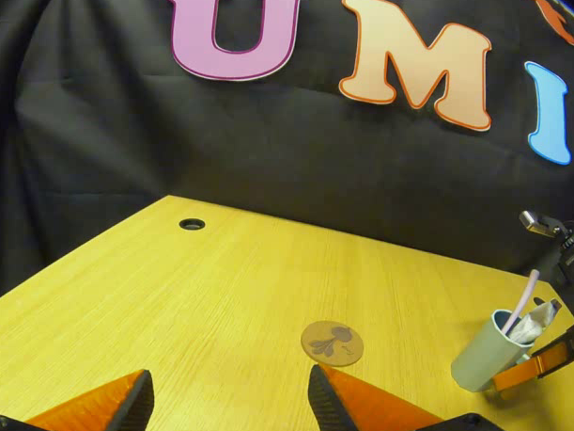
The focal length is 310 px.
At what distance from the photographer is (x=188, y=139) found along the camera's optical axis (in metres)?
0.633

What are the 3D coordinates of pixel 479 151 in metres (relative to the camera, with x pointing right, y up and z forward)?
(0.442, 0.177, 0.568)

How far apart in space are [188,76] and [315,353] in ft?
2.072

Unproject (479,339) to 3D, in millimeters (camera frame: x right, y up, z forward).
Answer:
(258, -164, 298)

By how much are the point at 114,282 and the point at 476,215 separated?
77.3cm

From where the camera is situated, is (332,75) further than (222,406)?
Yes

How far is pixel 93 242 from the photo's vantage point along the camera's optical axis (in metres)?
0.465

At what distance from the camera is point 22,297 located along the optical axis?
28.4cm

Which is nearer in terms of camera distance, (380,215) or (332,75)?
(332,75)

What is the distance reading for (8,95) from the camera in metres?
0.431

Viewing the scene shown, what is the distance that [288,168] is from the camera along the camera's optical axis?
64.4cm

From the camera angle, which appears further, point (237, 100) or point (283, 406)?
point (237, 100)

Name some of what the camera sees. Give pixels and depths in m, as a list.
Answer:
- round wooden coaster (333, 343): 0.344 m
- tabletop (196, 298): 0.383 m

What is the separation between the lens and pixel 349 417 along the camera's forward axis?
0.295 feet

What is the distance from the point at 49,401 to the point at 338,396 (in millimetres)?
278

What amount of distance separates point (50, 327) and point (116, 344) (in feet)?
0.320

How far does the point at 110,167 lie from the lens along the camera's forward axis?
614 mm

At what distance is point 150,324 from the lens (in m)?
0.316
